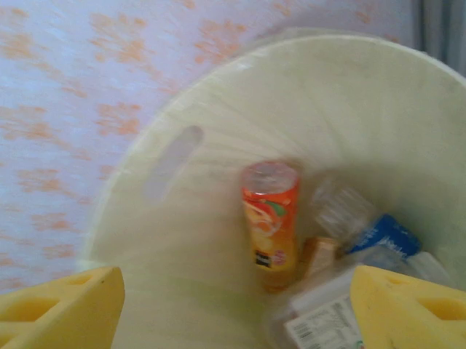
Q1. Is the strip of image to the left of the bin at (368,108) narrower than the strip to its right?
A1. no

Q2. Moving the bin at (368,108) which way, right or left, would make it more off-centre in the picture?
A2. right

